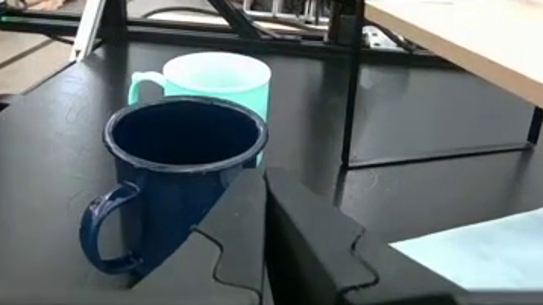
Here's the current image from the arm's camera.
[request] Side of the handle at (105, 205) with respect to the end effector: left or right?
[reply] left
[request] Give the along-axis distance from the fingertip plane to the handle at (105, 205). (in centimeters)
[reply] 14cm
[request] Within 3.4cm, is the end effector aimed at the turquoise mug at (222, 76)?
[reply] no
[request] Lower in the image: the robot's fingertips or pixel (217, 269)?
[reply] pixel (217, 269)
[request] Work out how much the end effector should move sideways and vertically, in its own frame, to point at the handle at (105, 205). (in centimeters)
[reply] left 7cm, down 9cm
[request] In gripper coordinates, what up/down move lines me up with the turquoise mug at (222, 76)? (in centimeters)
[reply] down 7cm
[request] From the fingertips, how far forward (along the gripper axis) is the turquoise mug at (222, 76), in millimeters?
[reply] 314mm
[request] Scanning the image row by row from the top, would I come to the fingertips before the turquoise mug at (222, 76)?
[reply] no
